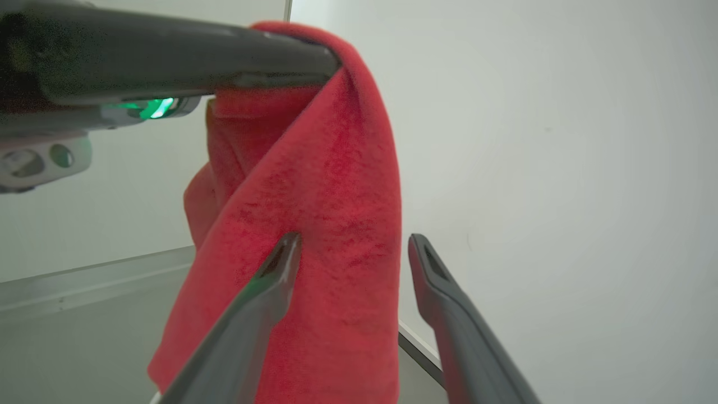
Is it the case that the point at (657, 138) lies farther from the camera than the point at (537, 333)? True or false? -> false
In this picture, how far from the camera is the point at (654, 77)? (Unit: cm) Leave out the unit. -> 33.8
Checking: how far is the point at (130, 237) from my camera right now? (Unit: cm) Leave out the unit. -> 63.3
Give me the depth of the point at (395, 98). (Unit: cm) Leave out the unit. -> 67.1
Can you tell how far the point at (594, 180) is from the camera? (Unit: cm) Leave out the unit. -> 40.8
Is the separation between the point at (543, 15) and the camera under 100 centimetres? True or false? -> true
